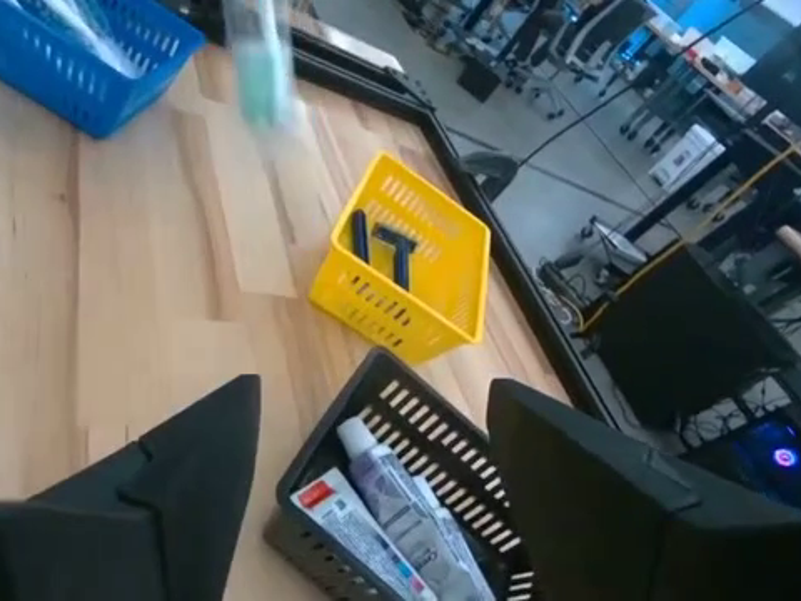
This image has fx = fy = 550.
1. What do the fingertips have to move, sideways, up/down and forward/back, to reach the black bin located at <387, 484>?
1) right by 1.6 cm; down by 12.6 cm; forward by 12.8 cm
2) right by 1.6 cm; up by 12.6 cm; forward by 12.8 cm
1)
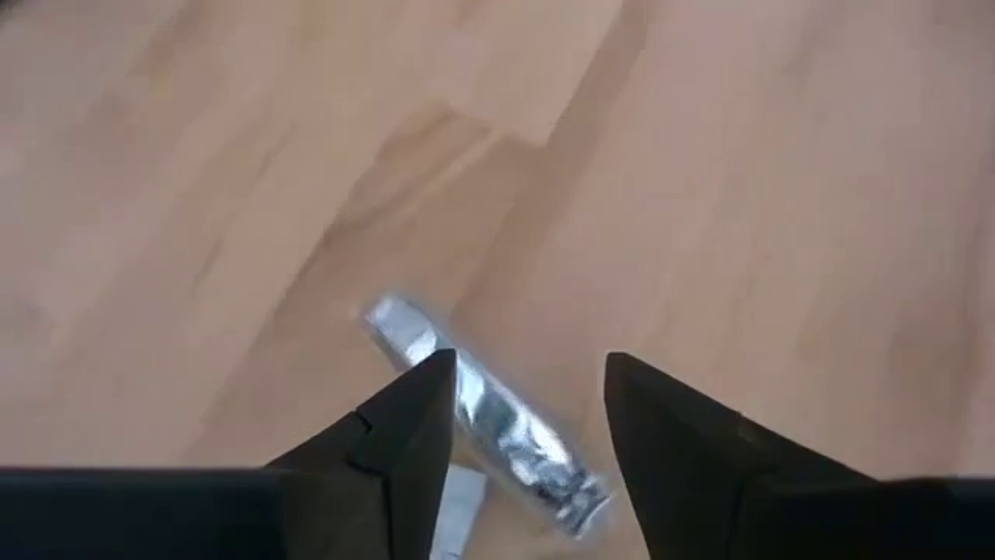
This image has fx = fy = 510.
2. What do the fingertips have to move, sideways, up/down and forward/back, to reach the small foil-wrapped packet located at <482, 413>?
Left by 1.3 cm; down by 2.0 cm; forward by 1.2 cm.
